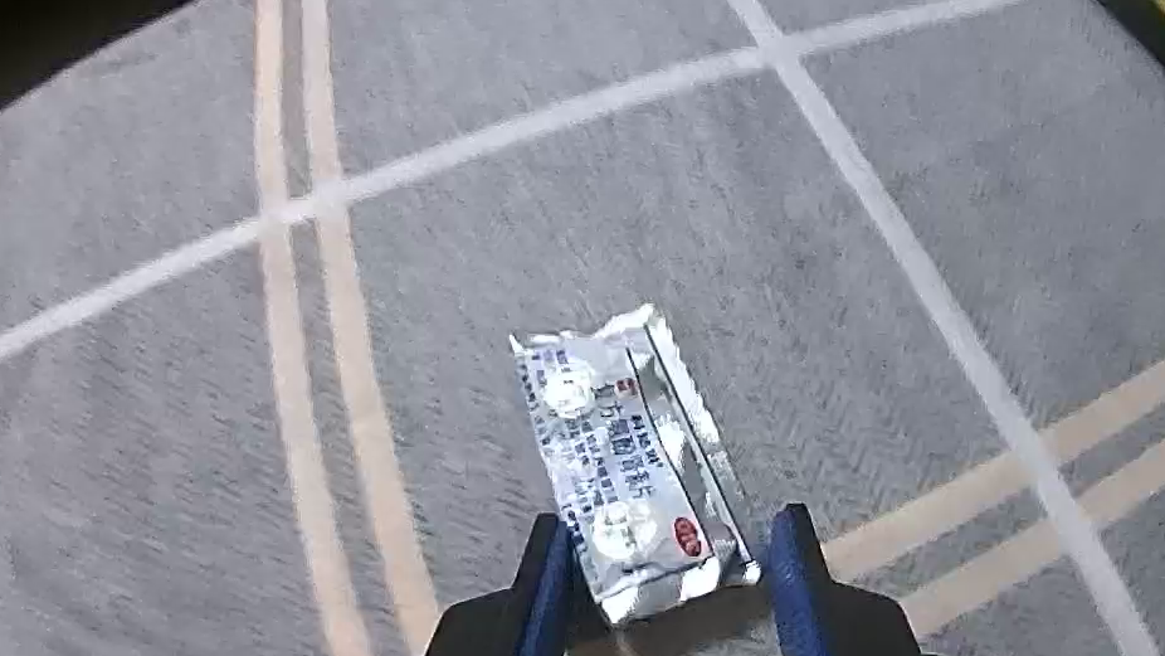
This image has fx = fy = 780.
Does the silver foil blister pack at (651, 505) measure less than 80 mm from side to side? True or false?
True.
